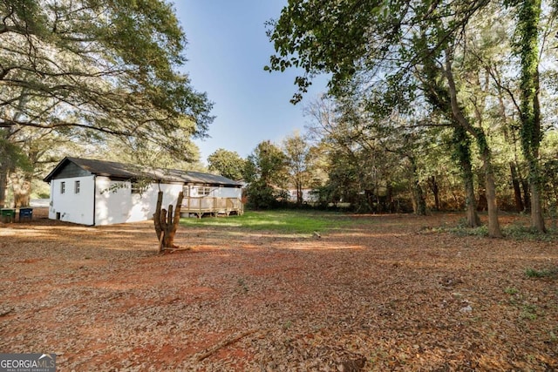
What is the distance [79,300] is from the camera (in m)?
3.61

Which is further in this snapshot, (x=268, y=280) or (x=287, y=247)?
(x=287, y=247)

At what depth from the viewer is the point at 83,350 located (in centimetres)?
238

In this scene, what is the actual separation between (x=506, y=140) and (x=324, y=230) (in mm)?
9998

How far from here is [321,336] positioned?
98.2 inches

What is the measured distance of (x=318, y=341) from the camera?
2.42 m

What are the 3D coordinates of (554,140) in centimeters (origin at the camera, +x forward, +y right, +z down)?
(930, 1084, -179)

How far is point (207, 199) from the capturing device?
55.5 ft

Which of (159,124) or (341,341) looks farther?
(159,124)

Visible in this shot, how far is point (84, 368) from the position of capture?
2121 millimetres

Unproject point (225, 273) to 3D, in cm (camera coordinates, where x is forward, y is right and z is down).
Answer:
(483, -110, 180)

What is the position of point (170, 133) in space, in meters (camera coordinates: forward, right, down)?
(8.23, -3.78, -1.82)

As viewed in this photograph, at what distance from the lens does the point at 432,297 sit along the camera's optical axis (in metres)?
3.42

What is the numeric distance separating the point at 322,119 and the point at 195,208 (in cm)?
1199

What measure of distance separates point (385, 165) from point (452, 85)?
349cm

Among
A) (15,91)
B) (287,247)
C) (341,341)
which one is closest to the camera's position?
(341,341)

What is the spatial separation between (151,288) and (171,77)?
5849 mm

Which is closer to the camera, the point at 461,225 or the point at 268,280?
the point at 268,280

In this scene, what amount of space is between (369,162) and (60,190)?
18.3m

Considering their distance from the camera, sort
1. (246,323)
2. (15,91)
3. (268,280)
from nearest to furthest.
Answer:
(246,323) → (268,280) → (15,91)

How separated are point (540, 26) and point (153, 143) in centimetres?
1307

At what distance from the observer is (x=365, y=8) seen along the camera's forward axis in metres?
2.86

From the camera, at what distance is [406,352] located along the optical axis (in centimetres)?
220
